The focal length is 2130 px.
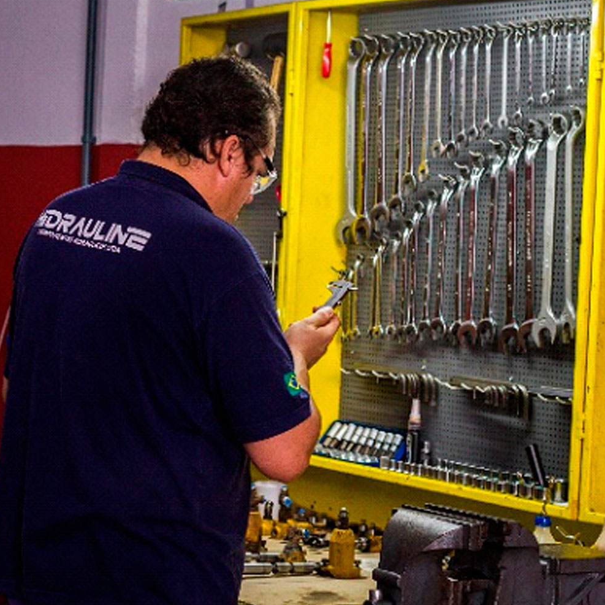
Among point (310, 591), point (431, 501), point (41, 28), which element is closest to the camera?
point (310, 591)

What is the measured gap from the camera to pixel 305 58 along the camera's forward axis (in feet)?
20.1

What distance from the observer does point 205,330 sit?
2.90 m

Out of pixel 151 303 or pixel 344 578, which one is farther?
pixel 344 578

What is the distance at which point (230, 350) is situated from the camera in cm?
289

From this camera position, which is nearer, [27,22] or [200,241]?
[200,241]

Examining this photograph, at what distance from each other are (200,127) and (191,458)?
20.4 inches

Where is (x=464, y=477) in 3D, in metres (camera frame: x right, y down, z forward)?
(0.40, 0.43, 5.28)

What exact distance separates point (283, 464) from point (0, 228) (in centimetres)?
439

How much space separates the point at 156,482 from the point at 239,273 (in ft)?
1.01

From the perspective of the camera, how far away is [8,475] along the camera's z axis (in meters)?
3.05

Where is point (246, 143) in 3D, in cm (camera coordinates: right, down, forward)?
(-8, -24, 320)

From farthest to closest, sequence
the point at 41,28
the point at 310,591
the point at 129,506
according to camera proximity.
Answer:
the point at 41,28 → the point at 310,591 → the point at 129,506

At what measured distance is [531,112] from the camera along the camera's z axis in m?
5.46

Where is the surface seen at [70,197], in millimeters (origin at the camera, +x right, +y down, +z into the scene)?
(-339, -154, 3122)

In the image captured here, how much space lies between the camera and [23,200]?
7.23 metres

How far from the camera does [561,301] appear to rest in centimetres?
529

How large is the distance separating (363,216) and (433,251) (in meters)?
0.34

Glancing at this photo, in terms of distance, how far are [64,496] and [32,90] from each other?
455 cm

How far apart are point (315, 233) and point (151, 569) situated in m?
3.34

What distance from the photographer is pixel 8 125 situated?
287 inches

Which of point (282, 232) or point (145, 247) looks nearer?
point (145, 247)

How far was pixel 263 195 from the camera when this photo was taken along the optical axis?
6.61 meters
